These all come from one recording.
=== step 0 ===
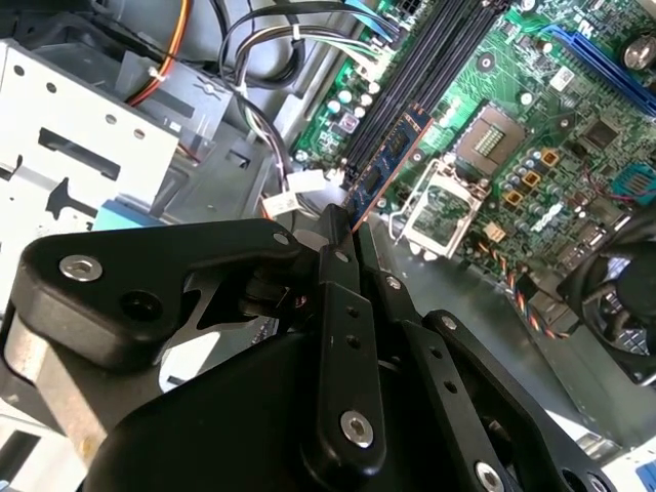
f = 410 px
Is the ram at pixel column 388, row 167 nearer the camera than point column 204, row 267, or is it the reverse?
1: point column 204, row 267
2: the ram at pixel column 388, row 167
1
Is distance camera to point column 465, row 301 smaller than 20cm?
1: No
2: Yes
1
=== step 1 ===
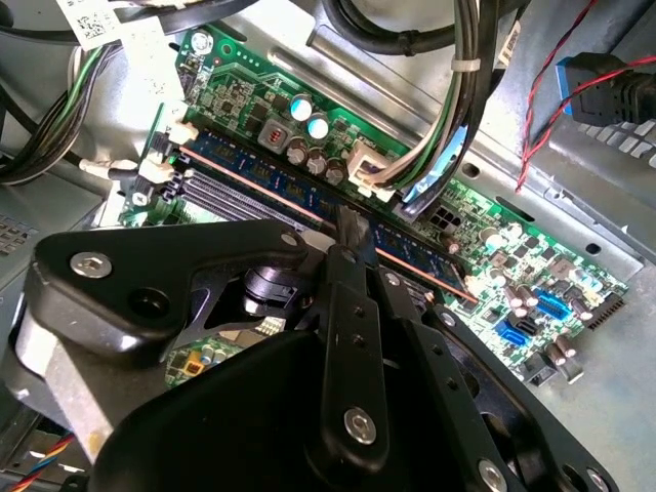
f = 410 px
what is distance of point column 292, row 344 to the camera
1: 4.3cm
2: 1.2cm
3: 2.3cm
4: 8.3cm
4
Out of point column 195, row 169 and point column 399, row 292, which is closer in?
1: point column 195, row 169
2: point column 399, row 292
2
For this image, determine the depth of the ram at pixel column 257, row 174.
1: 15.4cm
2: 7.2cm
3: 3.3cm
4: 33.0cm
1
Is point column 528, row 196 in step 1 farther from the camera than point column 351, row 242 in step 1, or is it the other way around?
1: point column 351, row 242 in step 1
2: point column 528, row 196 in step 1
2
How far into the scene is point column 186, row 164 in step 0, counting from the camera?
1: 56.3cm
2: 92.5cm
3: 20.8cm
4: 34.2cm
3
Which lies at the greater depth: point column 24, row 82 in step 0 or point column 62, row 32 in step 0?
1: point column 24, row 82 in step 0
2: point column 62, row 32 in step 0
2
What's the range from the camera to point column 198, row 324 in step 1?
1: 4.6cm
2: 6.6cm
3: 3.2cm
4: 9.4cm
4
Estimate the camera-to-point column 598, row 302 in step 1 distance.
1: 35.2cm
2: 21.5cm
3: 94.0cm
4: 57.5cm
2
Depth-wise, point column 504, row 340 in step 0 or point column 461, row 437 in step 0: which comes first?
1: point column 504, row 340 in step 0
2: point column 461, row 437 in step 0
2
